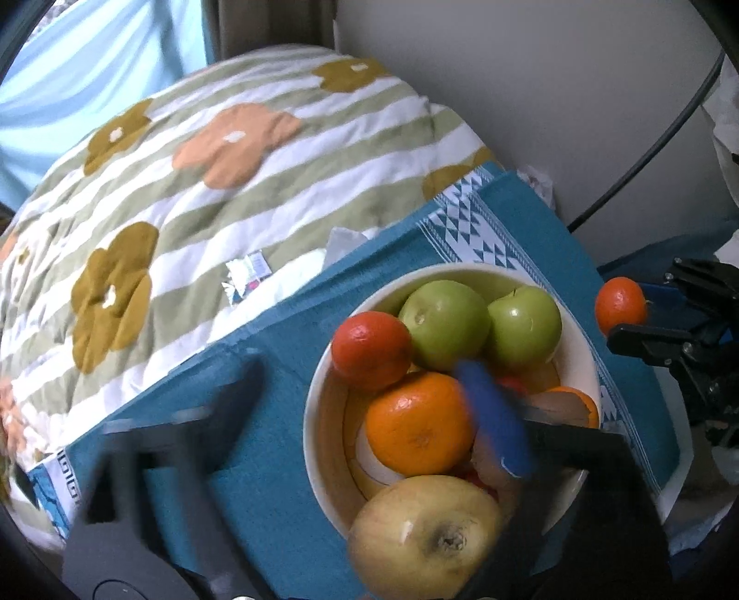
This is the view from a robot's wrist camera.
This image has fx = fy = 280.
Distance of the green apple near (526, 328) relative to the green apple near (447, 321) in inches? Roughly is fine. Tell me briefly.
2 in or so.
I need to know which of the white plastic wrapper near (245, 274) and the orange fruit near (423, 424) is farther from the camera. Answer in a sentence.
That would be the white plastic wrapper.
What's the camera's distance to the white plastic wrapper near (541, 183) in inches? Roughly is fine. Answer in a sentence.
It's roughly 25 in from the lens.
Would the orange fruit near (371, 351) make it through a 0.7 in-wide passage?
Nope.
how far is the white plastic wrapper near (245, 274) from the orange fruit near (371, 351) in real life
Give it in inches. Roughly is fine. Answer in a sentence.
That's roughly 13 in.
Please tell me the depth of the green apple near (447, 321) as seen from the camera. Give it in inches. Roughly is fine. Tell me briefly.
Somewhere near 5 in.
